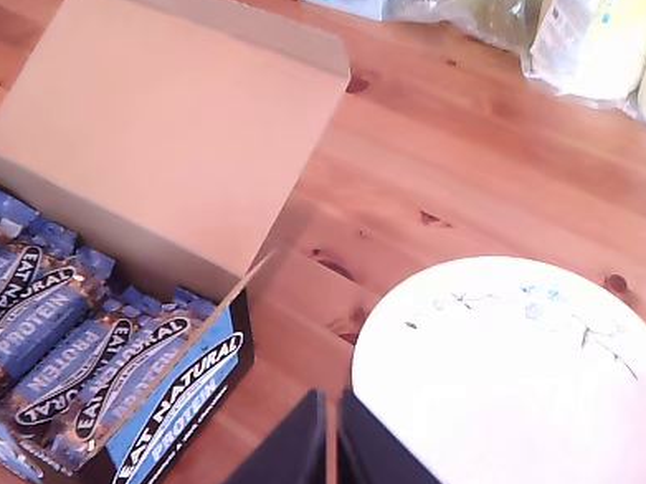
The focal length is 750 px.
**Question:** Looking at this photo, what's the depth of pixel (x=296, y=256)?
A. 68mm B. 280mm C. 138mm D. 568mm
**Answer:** D. 568mm

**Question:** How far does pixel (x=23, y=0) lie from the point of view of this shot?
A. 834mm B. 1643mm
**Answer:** A. 834mm

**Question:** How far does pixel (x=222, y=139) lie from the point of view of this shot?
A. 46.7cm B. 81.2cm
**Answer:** A. 46.7cm

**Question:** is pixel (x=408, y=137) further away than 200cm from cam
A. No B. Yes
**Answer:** A. No

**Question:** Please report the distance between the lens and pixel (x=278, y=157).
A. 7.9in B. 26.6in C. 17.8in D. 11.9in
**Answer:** C. 17.8in

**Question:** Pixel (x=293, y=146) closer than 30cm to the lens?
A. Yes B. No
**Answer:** B. No

